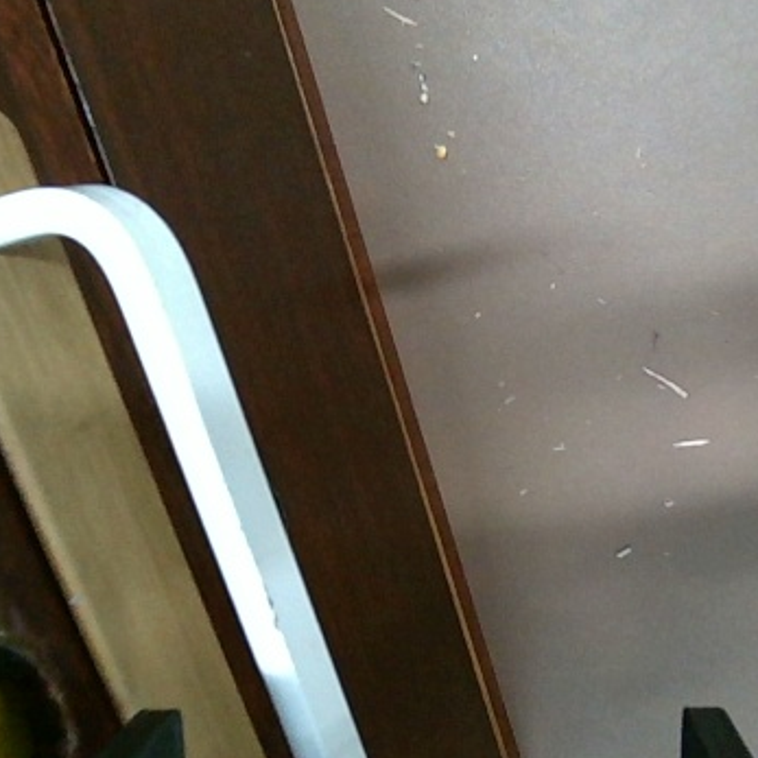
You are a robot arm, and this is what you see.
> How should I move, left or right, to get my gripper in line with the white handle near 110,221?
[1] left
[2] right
[1] left
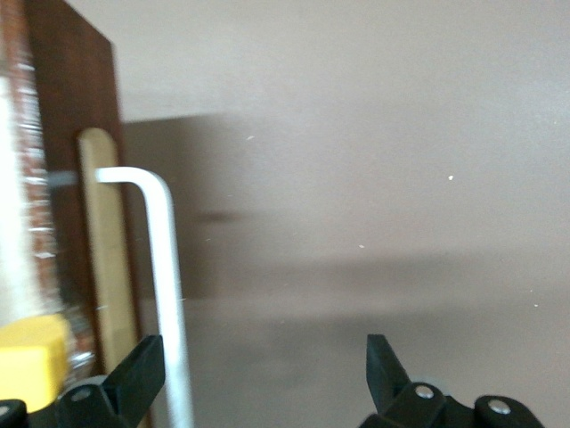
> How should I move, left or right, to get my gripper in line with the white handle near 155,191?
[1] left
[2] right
[1] left
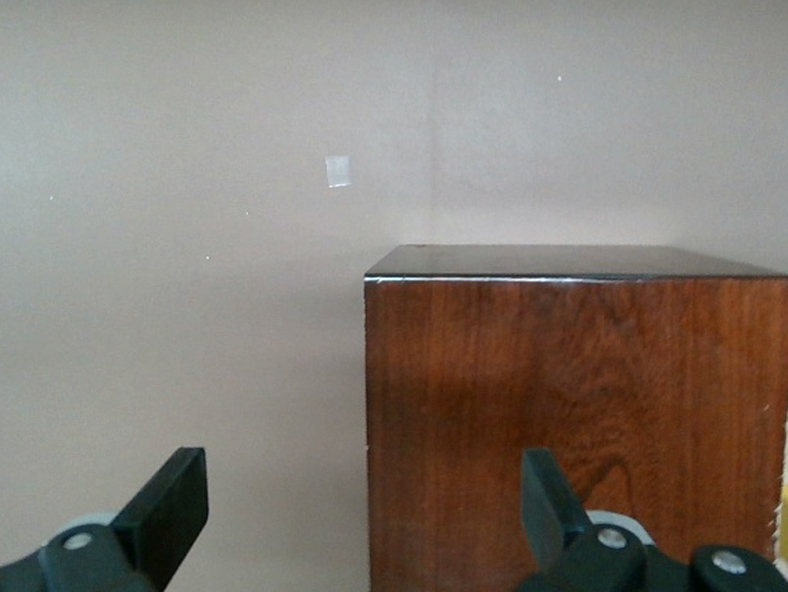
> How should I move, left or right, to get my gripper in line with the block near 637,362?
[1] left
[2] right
[2] right
